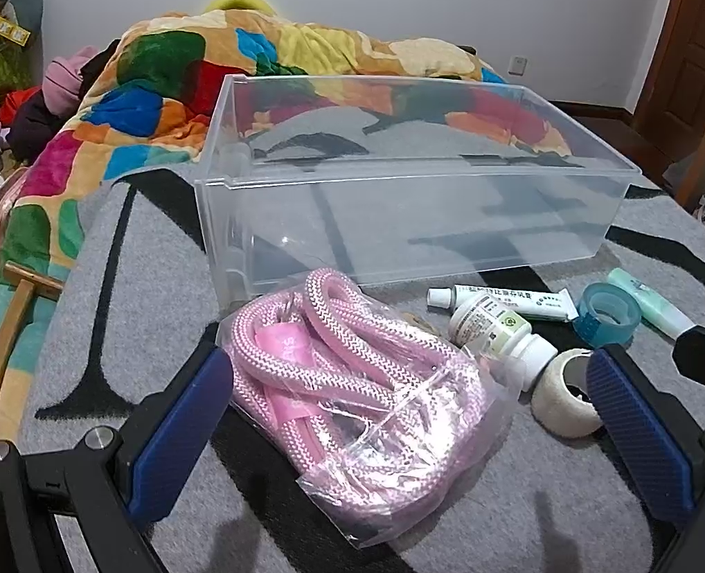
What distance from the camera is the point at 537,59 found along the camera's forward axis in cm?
175.3

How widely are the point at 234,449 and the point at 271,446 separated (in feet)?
0.051

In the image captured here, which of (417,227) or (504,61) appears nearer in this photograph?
(417,227)

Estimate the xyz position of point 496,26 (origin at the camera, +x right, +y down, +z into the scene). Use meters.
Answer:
(0.638, -1.179, 1.597)

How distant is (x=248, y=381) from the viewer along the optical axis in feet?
0.549

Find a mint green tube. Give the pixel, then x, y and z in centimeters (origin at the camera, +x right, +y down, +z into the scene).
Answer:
(652, 303), at (18.1, 1.6, 21.3)

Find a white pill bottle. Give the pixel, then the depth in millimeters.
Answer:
(496, 333), 182 millimeters

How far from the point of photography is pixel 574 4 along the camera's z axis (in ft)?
5.001

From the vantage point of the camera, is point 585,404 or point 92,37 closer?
point 585,404

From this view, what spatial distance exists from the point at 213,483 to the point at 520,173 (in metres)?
0.202

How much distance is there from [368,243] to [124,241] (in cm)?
16.3

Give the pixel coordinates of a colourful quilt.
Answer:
(286, 71)

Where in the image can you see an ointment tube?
(508, 300)

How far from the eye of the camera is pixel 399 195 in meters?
0.195

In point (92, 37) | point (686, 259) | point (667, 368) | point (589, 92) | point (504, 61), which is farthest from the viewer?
point (589, 92)

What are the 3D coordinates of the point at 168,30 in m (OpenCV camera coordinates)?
(-0.351, -0.439, 0.614)

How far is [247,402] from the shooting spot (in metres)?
0.165

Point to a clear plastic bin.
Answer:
(411, 194)

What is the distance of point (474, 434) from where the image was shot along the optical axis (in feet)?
0.454

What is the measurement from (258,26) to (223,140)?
677 millimetres

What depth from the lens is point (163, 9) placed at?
1.285 metres

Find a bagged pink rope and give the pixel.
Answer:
[354, 387]

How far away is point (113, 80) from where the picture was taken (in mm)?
584
